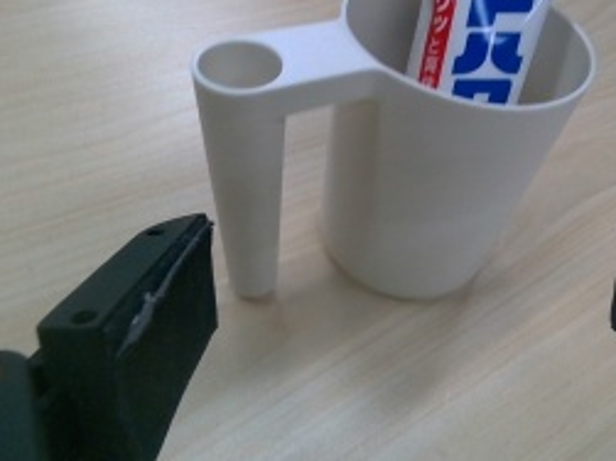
Compute the depth of pixel column 499, row 388 in camera coordinates. Use millimetres. Format: JSON
Answer: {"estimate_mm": 185}
Depth to the cup at column 445, row 177, please. Use millimetres. Format: JSON
Answer: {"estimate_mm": 146}
Would pixel column 94, row 266 be more than 370 mm from the camera in this shot? Format: JSON
Answer: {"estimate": false}
What's the depth to pixel column 519, row 405 (millimetres)? Format: JSON
Answer: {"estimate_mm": 182}
Tell me the distance between pixel column 89, row 28 and the cup at column 445, row 177. Use millimetres. Format: JSON
Answer: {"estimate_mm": 240}
What is the Euclidean distance between pixel column 499, row 388 and pixel column 285, row 163 (millimetres)? Format: JSON
Answer: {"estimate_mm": 131}
From this vantage point, how far off is pixel column 285, row 163 (millimetres)? Format: JSON
Answer: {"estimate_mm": 245}
